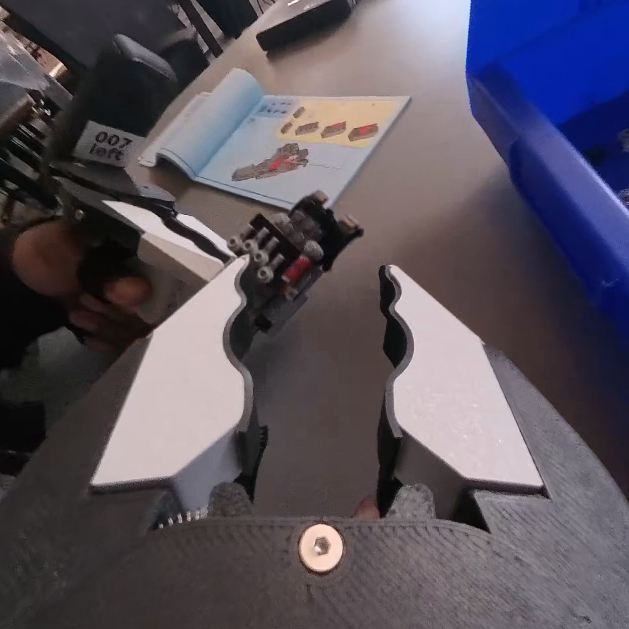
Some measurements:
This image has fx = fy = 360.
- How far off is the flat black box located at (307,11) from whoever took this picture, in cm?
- Maybe 40.6 cm.
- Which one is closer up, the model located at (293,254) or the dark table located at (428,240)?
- It looks like the model is nearer.
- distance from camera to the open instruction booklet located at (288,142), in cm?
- 33.1 cm, roughly.
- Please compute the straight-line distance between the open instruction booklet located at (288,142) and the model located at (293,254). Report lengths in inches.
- They're about 8.1 in apart.
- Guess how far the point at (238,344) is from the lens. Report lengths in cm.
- That's 10.2 cm.
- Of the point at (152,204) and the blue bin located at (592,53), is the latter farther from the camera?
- No.
